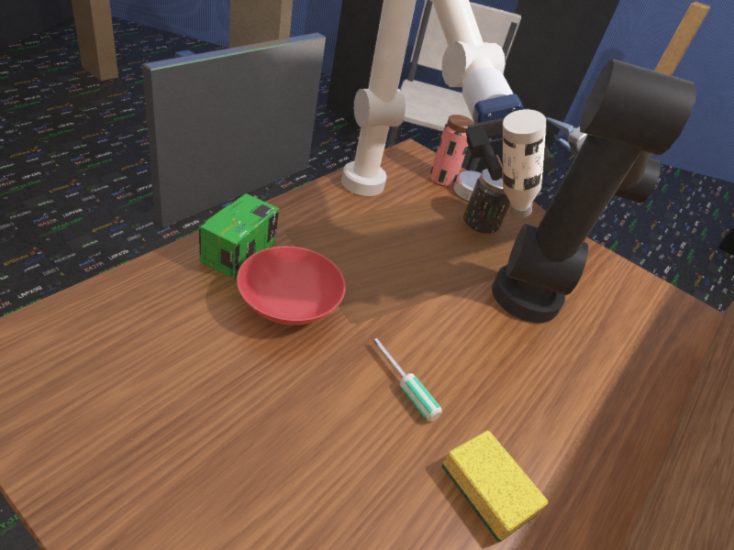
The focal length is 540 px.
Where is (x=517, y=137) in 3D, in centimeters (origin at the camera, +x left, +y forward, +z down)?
(-17.9, 63.6, -16.3)

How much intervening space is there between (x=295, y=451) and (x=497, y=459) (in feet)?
0.825

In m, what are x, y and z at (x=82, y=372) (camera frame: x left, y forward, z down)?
(0.365, 0.688, 0.125)

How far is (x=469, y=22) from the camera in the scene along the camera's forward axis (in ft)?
2.788

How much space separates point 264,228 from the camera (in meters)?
0.887

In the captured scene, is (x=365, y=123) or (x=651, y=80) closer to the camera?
(x=651, y=80)

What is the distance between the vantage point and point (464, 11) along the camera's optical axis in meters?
0.845

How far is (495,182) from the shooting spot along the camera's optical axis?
1033mm

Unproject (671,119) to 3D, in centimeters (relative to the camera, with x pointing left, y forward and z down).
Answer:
(-36.9, 65.2, -18.9)

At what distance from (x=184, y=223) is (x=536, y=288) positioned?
1666 mm

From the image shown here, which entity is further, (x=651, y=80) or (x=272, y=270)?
(x=272, y=270)

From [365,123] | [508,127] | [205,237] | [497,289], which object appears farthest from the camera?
[365,123]

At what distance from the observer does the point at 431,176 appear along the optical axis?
1.208 m

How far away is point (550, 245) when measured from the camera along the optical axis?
843mm

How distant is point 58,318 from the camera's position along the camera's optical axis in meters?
0.743

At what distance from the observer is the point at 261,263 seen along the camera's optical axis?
2.813 ft

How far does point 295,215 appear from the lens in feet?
3.352

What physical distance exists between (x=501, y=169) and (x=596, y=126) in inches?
5.09

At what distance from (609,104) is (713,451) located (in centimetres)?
41.6

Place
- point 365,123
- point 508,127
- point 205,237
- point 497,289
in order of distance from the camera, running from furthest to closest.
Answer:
1. point 365,123
2. point 497,289
3. point 205,237
4. point 508,127

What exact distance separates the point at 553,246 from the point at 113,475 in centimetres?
68.0

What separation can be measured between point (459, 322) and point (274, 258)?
32.1cm

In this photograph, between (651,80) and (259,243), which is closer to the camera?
(651,80)
